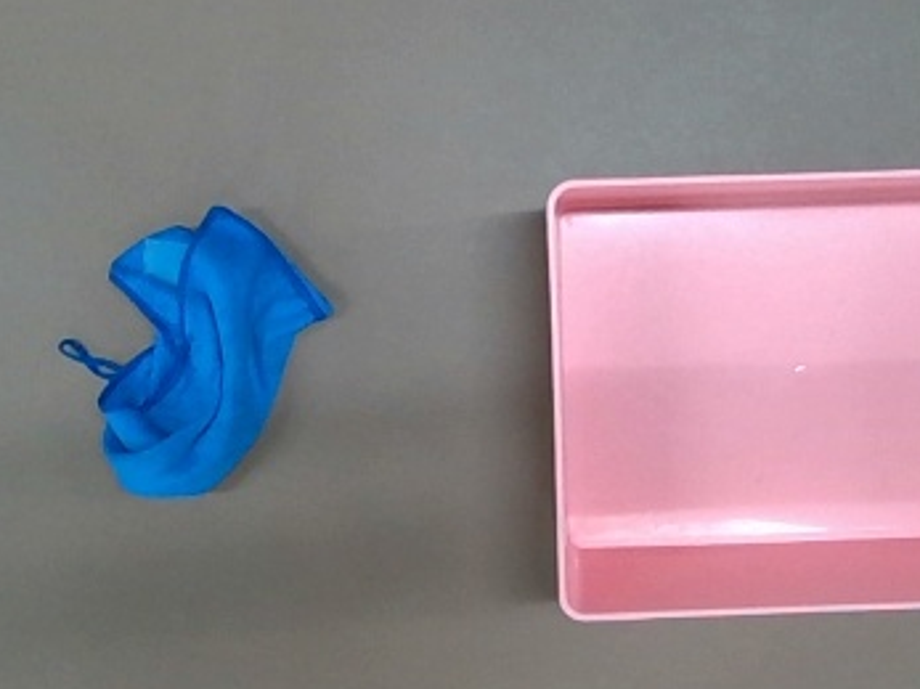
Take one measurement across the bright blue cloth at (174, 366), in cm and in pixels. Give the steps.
Physical size ≈ 17.5 cm
Edge pixels: (111, 464), (261, 232)
Size in pixels = √((261 − 111)² + (464 − 232)²) = 276 px
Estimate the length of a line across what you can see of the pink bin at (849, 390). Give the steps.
Physical size ≈ 25.4 cm
Edge pixels: (851, 174), (866, 608)
Size in pixels = √((866 − 851)² + (608 − 174)²) = 434 px
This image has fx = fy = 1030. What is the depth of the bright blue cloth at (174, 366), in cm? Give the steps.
Depth = focal length × physical size / size in pixels = 1030 × 17.5 / 276 = 65.3 cm
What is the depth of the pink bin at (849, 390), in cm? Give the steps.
Depth = focal length × physical size / size in pixels = 1030 × 25.4 / 434 = 60.3 cm
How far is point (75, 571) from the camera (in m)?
0.677
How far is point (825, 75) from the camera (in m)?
0.617
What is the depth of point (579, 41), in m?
0.618
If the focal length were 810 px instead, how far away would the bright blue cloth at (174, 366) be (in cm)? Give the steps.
Depth = focal length × physical size / size in pixels = 810 × 17.5 / 276 = 51.4 cm
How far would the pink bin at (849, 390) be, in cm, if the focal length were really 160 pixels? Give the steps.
Depth = focal length × physical size / size in pixels = 160 × 25.4 / 434 = 9.4 cm
